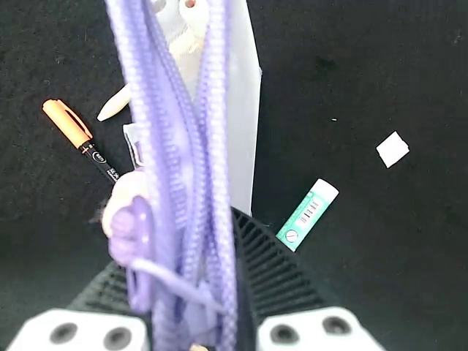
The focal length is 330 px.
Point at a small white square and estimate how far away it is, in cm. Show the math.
Pixel: (393, 148)
Endpoints: (381, 158), (403, 140)
Apparent span = sqrt((403 - 381)**2 + (158 - 140)**2) = 28 px
True span ~ 2.4 cm
Distance = focal length * true span / apparent span = 330 * 2.4 / 28 = 28.3 cm
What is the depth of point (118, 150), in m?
0.271
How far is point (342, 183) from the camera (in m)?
0.285
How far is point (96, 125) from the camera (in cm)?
26.8
